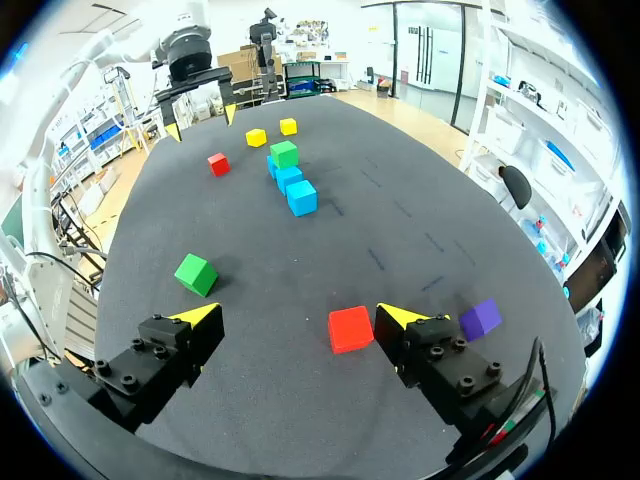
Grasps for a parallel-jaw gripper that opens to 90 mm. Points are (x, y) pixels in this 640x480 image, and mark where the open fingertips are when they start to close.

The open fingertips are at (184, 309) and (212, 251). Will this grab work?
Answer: Yes

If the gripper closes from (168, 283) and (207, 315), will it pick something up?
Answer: No

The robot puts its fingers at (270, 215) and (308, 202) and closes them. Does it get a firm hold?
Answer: No

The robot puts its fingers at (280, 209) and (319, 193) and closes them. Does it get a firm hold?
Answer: Yes

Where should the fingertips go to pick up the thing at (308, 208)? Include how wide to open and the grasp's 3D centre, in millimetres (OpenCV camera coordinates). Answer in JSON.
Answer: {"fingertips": [[282, 209], [320, 197]], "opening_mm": 53, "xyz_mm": [-7, -40, 274]}

